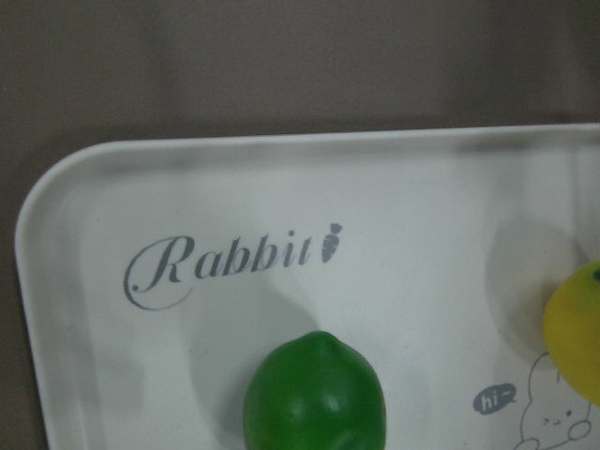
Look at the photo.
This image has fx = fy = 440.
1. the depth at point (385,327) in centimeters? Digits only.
20.3
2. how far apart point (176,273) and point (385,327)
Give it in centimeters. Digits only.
9.9
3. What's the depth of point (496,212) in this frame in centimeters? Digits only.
21.4
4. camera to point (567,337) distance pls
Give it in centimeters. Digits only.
20.6
